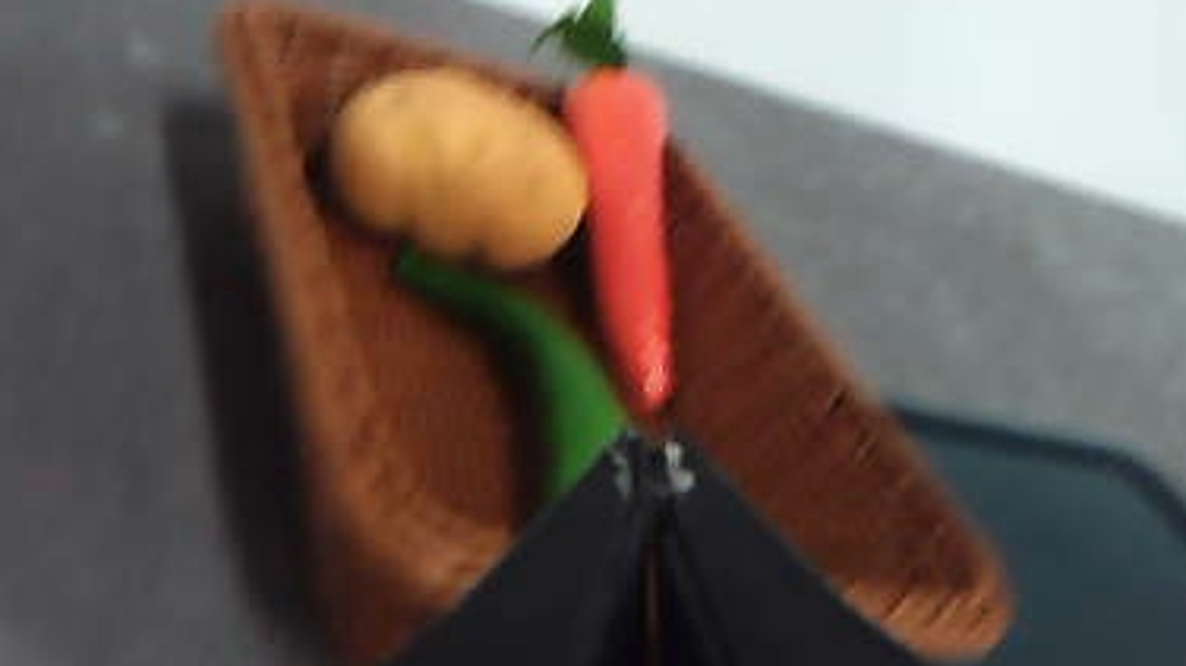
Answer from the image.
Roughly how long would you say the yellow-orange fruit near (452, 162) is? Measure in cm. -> About 9.3 centimetres
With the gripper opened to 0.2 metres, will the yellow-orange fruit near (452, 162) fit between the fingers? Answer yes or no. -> Yes
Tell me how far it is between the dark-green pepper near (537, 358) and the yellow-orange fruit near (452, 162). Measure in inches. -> About 3.1 inches
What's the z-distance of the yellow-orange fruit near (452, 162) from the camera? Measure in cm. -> About 48.0 centimetres
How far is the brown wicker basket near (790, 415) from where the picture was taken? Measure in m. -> About 0.458 metres
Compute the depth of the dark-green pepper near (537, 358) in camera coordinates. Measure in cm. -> About 44.4 centimetres
